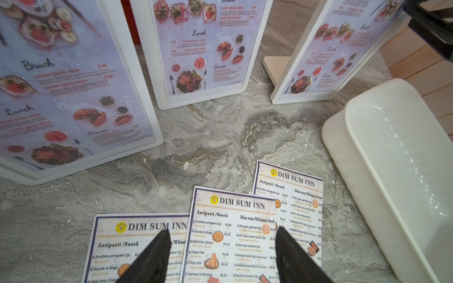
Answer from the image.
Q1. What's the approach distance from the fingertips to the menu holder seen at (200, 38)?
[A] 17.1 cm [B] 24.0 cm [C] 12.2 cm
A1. [A]

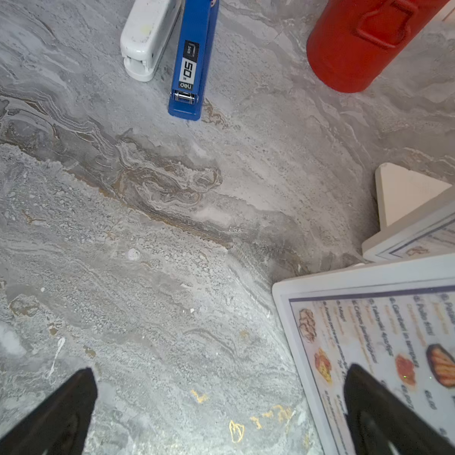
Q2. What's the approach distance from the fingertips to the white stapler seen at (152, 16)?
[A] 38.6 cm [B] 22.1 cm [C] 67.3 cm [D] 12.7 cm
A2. [B]

